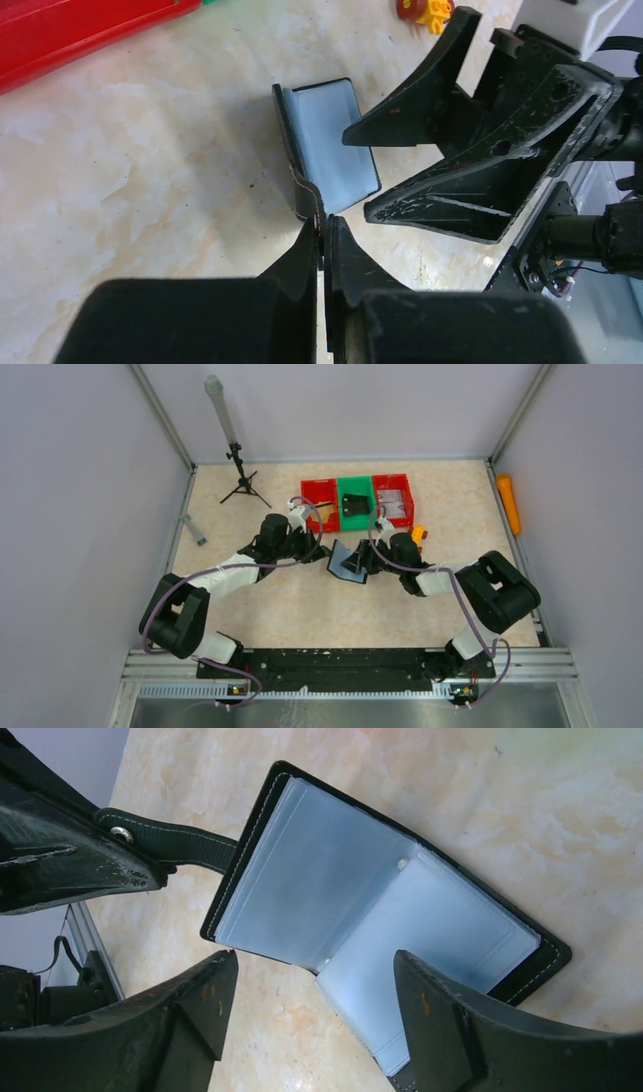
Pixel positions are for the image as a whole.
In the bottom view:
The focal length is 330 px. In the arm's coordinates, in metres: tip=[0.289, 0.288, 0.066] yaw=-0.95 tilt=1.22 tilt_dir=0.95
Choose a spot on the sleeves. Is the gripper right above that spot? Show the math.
Sleeves: at (356, 899)
Going straight down, the gripper lands at: (352, 961)
Error right in the picture ≈ 0.009 m
Error up in the picture ≈ 0.030 m
Picture right, in the arm's axes = (cos(yaw), sin(yaw)) = (cos(-0.95), sin(-0.95)) = (0.582, -0.813)
Picture up, in the arm's axes = (-sin(yaw), cos(yaw)) = (0.813, 0.582)
Move = error right × picture right + error up × picture up = 0.009 × (0.582, -0.813) + 0.030 × (0.813, 0.582) = (0.030, 0.010) m
Target = tip + move = (0.289, 0.288) + (0.030, 0.010) = (0.319, 0.298) m
Length of the move = √(0.030² + 0.010²) = 0.032 m
Lined up (within 0.02 m)? 0.032 ≥ 0.02, so no
